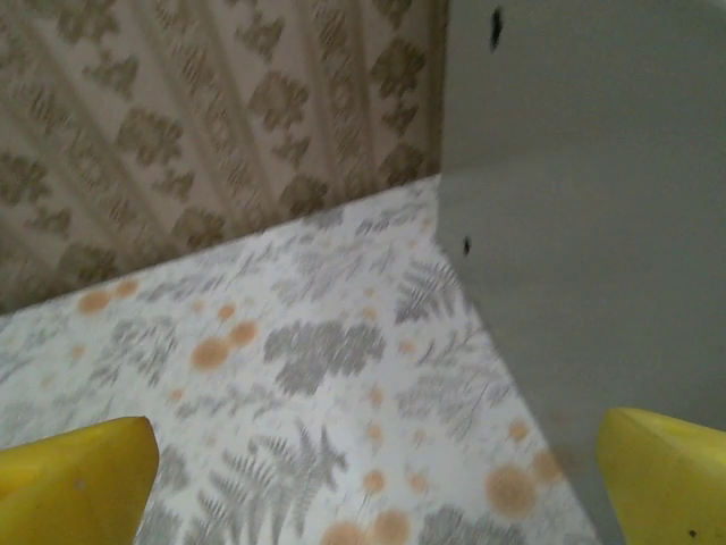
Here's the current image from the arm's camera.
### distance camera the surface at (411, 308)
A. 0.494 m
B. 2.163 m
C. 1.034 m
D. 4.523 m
A

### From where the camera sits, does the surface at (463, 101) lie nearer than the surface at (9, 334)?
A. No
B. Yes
B

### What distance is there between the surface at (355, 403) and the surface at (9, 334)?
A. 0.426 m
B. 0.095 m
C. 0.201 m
A

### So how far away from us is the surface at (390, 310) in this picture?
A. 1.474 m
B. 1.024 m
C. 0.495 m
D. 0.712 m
C

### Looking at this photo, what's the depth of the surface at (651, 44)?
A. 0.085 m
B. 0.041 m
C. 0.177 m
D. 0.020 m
C

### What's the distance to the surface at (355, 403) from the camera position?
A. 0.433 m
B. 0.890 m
A

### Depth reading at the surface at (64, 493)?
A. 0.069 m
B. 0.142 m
A

